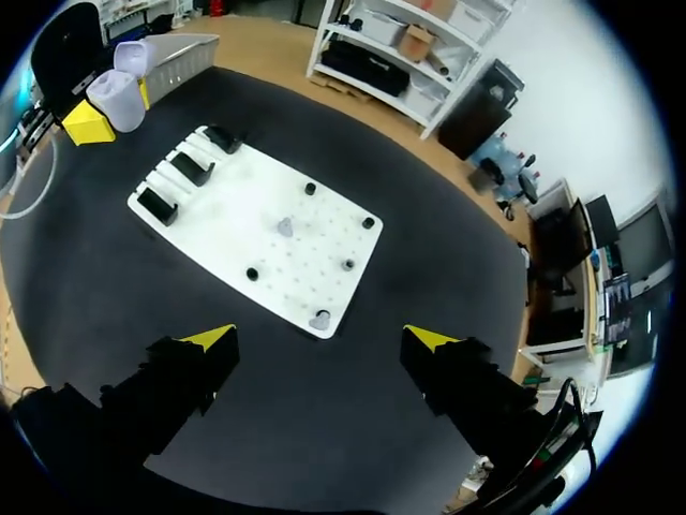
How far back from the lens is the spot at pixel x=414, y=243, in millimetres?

294 mm

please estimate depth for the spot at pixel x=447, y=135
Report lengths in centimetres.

162.4 cm

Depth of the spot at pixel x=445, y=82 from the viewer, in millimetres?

1150 mm

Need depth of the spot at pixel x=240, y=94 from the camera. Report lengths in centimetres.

31.2 cm

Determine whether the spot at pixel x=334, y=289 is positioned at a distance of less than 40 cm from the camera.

Yep

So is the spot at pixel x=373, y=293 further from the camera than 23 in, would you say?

Nope

